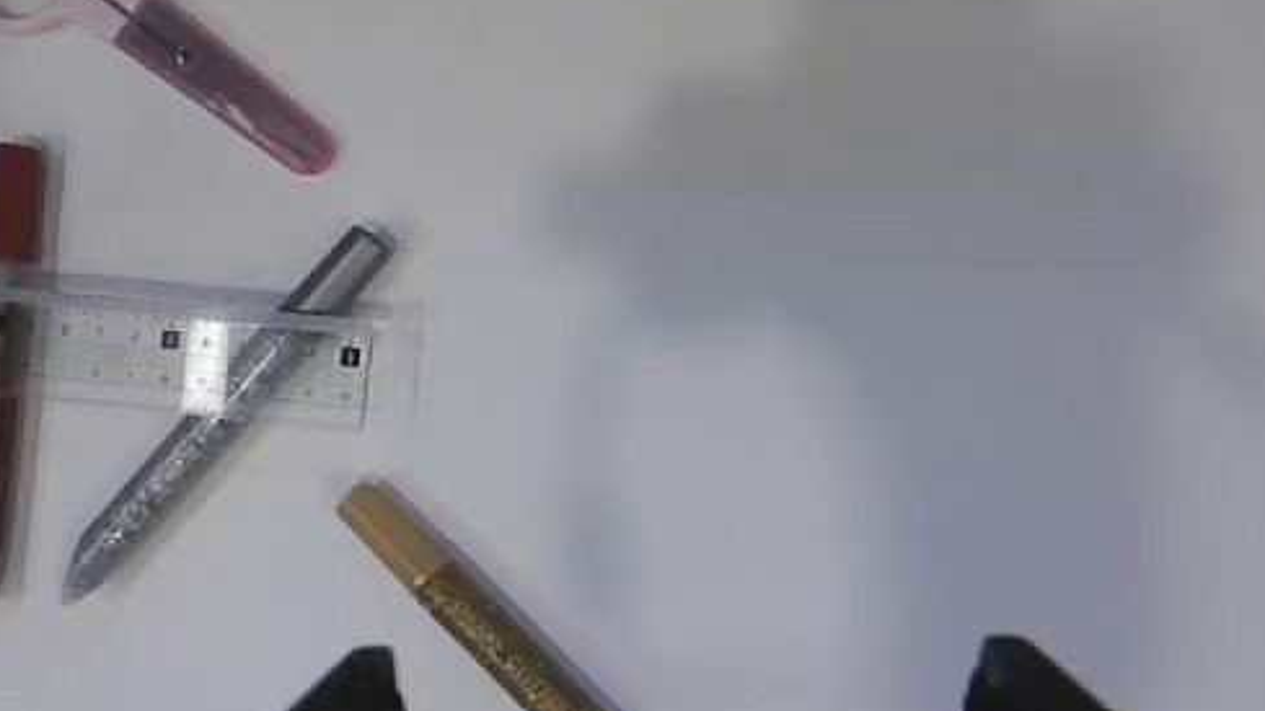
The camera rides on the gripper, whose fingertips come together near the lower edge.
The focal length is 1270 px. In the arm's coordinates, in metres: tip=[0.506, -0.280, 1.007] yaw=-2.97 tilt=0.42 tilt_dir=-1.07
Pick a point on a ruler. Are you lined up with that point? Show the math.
Ruler: pixel (117, 342)
Where the gripper would land: (774, 481)
Error right in the picture ≈ -0.176 m
Error up in the picture ≈ 0.037 m
Picture right, in the arm's axes = (cos(yaw), sin(yaw)) = (cos(-2.97), sin(-2.97)) = (-0.985, -0.171)
Picture up, in the arm's axes = (-sin(yaw), cos(yaw)) = (0.171, -0.985)
Move = error right · picture right + error up · picture up = -0.176 · (-0.985, -0.171) + 0.037 · (0.171, -0.985) = (0.180, -0.006) m
New position = tip + move = (0.506, -0.280) + (0.180, -0.006) = (0.686, -0.286) m
Distance to move = √(0.180² + (-0.006)²) = 0.180 m
Lined up (within 0.02 m)? 0.180 ≥ 0.02, so no
